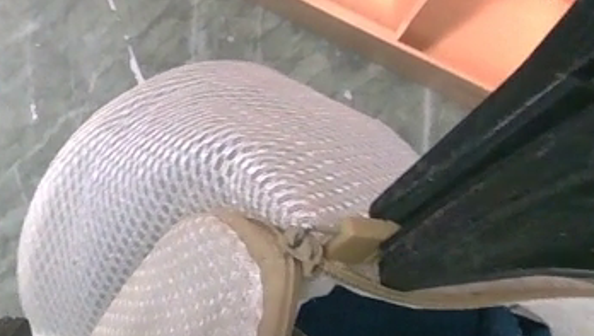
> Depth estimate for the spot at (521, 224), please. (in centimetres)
12.7 cm
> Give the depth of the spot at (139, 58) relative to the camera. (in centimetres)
32.1 cm
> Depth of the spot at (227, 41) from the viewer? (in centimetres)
33.0 cm
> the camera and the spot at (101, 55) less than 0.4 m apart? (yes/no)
yes
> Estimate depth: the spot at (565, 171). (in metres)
0.116 m
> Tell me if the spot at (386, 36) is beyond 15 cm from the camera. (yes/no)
yes
